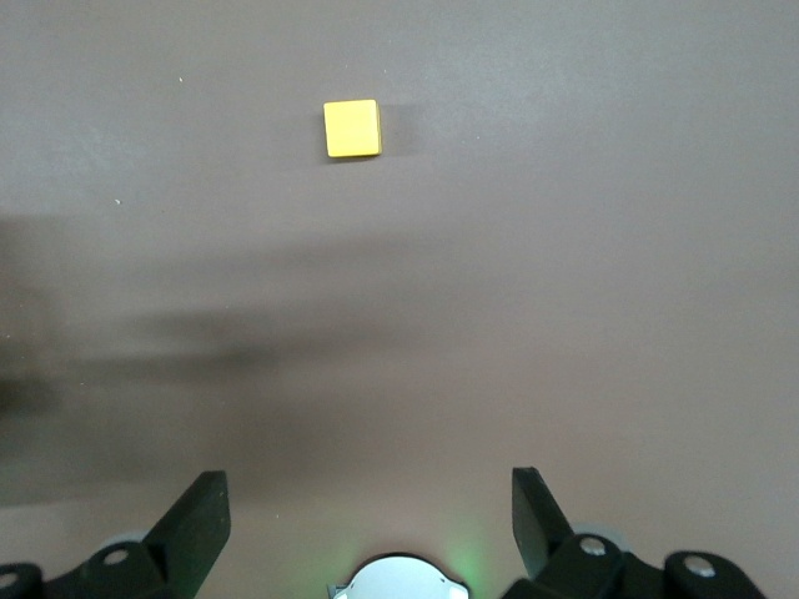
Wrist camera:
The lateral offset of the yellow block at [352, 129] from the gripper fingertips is 0.035 m left.
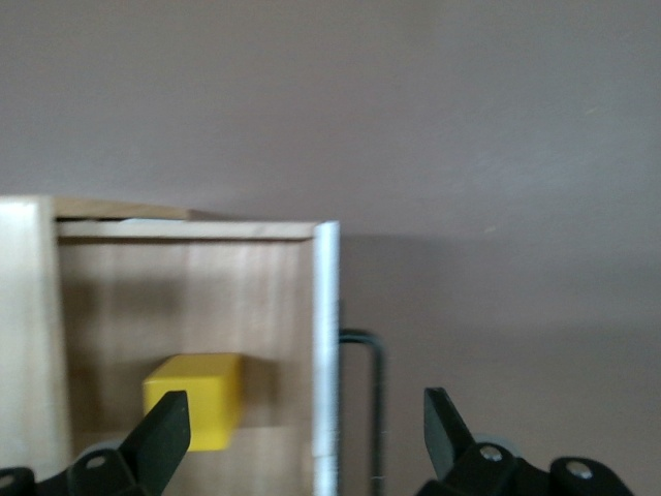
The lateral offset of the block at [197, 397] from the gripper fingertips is 0.074 m left.
